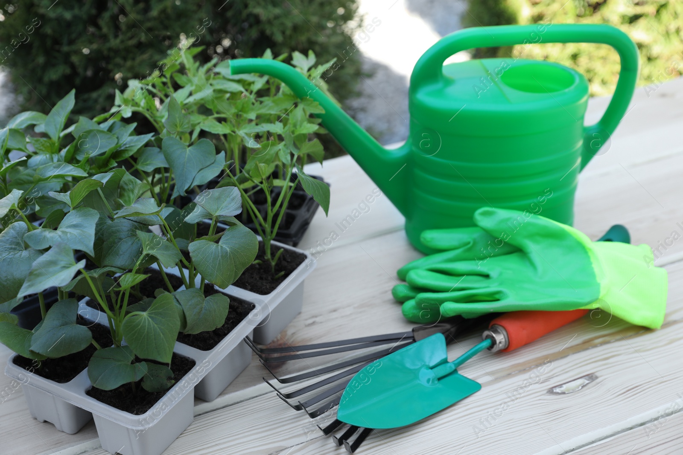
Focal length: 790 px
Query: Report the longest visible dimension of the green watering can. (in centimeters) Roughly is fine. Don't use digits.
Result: thirty-eight centimetres
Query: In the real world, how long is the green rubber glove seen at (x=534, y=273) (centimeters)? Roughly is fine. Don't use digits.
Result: twenty-four centimetres
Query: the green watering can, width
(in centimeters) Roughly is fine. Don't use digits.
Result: seventeen centimetres
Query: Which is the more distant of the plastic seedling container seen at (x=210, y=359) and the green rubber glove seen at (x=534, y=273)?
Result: the green rubber glove
